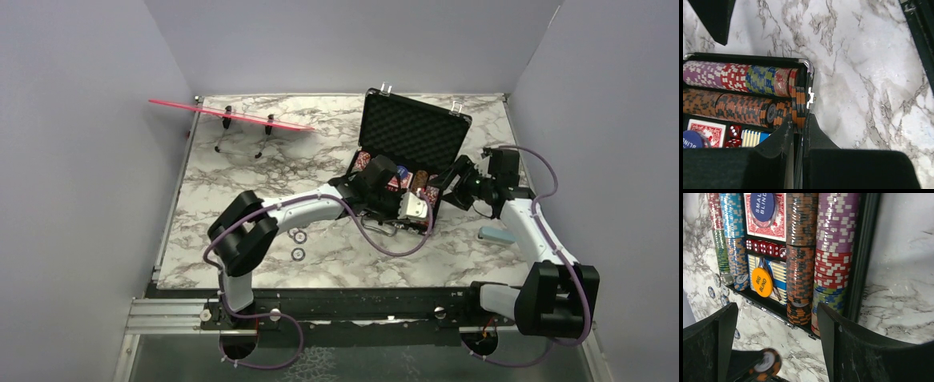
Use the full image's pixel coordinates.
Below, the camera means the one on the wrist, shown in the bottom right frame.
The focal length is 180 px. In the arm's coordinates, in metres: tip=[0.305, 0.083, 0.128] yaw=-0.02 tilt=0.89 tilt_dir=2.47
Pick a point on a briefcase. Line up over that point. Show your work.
Briefcase: pixel (862, 244)
Spot straight below the gripper: (824, 282)
Gap right in the picture ≈ 0.030 m
Gap up in the picture ≈ 0.044 m
Picture right, in the arm's axes = (cos(yaw), sin(yaw)) = (cos(-0.02), sin(-0.02)) = (1.000, -0.020)
Picture up, in the arm's axes = (-sin(yaw), cos(yaw)) = (0.020, 1.000)
Move = gap right * picture right + gap up * picture up = 0.030 * (1.000, -0.020) + 0.044 * (0.020, 1.000) = (0.031, 0.043) m
Target = tip + move = (0.305, 0.083) + (0.031, 0.043) = (0.336, 0.126) m
Length of the move = sqrt(0.031^2 + 0.043^2) = 0.053 m
Lined up before the move (within 0.02 m)? 0.053 >= 0.02, so no
